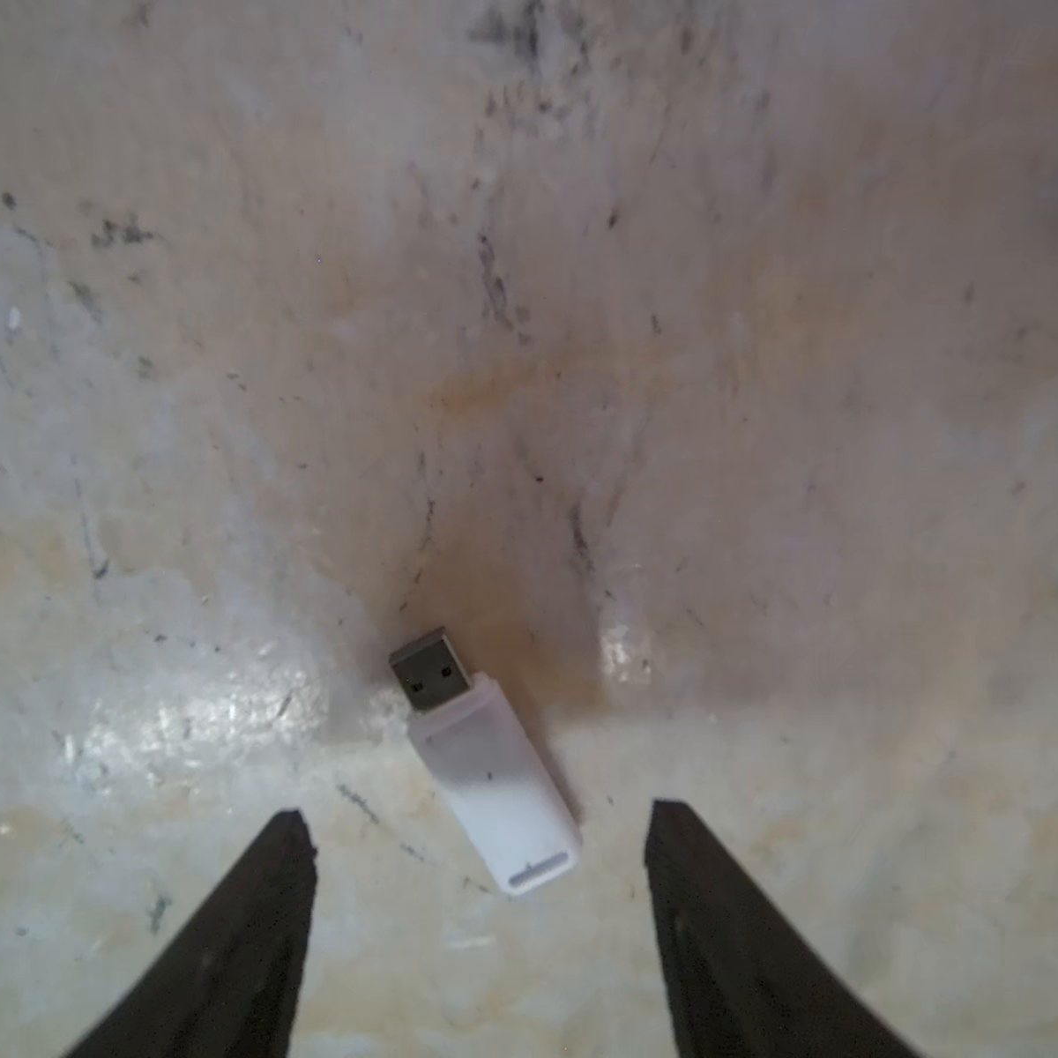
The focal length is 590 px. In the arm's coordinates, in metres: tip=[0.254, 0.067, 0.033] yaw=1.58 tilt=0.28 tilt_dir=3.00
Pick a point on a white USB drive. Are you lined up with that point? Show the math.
White USB drive: pixel (472, 743)
Going straight down, the gripper lands at: (474, 781)
Gap right in the picture ≈ -0.001 m
Gap up in the picture ≈ 0.008 m
Picture right, in the arm's axes = (cos(yaw), sin(yaw)) = (cos(1.58), sin(1.58)) = (-0.009, 1.000)
Picture up, in the arm's axes = (-sin(yaw), cos(yaw)) = (-1.000, -0.009)
Move = gap right · picture right + gap up · picture up = -0.001 · (-0.009, 1.000) + 0.008 · (-1.000, -0.009) = (-0.008, -0.001) m
Goal = tip + move = (0.254, 0.067) + (-0.008, -0.001) = (0.246, 0.066) m
Distance to move = √((-0.008)² + (-0.001)²) = 0.008 m
Lined up (within 0.02 m)? 0.008 < 0.02, so yes
